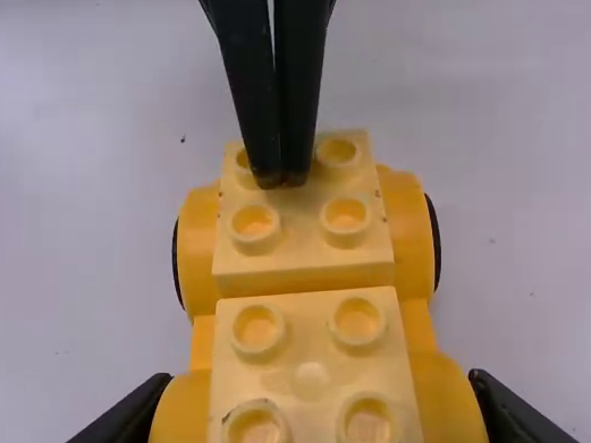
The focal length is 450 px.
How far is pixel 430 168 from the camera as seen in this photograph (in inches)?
5.61

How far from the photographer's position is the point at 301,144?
0.071 metres

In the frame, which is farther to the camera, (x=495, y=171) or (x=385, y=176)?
(x=495, y=171)

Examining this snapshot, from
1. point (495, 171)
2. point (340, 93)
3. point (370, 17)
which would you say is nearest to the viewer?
point (495, 171)

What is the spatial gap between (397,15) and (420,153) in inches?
3.41

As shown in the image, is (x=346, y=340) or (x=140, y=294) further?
(x=140, y=294)

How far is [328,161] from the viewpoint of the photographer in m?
0.087

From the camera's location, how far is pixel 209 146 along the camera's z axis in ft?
0.516

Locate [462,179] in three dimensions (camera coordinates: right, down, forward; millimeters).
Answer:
(53, -13, 138)

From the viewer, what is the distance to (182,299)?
92mm

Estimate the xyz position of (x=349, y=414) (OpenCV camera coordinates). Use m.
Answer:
(0.008, 0.027, 0.062)

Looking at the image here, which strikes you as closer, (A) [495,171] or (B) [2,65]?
(A) [495,171]

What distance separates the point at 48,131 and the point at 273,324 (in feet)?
0.465

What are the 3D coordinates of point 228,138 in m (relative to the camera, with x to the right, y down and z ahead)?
(-0.023, -0.029, 0.159)

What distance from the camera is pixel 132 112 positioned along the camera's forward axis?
0.567 ft

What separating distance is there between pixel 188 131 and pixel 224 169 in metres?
0.081

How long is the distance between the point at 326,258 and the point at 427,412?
2.9 centimetres

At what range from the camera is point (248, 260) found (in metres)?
0.077

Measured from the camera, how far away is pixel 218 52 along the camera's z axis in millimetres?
192

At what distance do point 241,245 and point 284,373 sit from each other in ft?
0.074

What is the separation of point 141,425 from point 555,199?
0.412ft

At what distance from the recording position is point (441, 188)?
0.137 m

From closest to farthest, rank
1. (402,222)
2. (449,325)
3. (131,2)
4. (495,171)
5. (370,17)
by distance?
1. (402,222)
2. (449,325)
3. (495,171)
4. (370,17)
5. (131,2)
